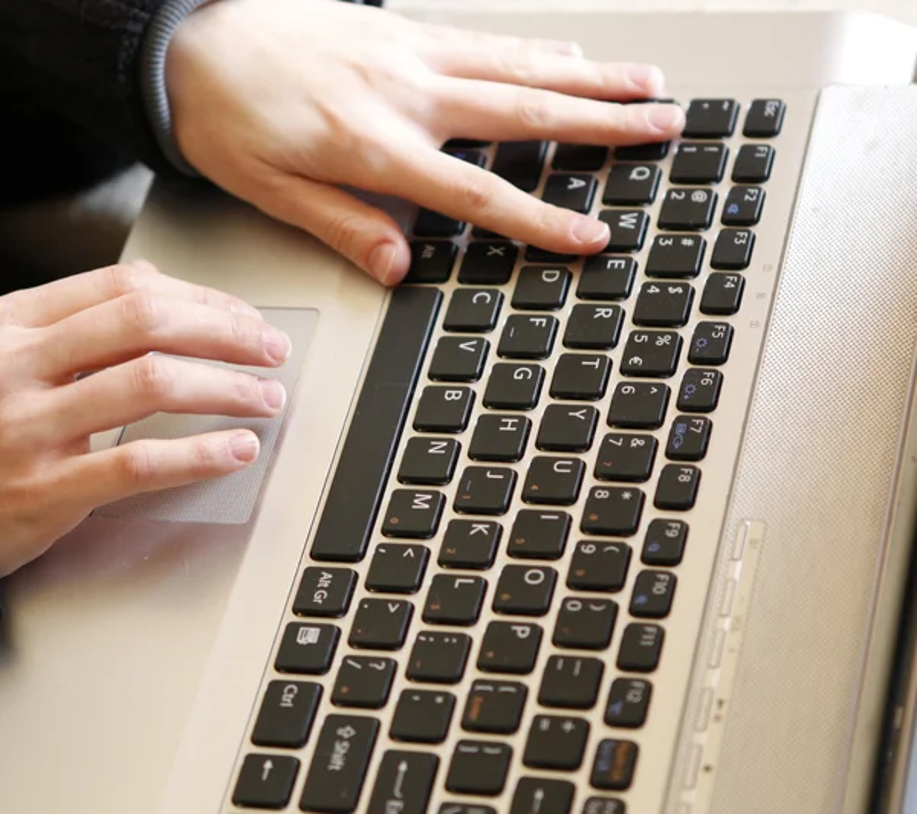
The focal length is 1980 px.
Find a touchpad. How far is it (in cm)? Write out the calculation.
Pixel: (236, 484)
Edge pixels: (159, 520), (317, 312)
Apparent size = √((317 - 159)² + (520 - 312)²) = 261 px
Physical size ≈ 8.7 cm
Depth = focal length · physical size / apparent size = 1980 · 8.7 / 261 = 66.0 cm
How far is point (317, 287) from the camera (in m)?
0.713
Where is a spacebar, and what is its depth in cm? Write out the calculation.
Pixel: (376, 425)
Edge pixels: (333, 559), (419, 287)
Apparent size = √((419 - 333)² + (559 - 287)²) = 285 px
Physical size ≈ 9.5 cm
Depth = focal length · physical size / apparent size = 1980 · 9.5 / 285 = 66.0 cm
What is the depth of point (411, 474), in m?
0.643
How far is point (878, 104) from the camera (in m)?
0.685
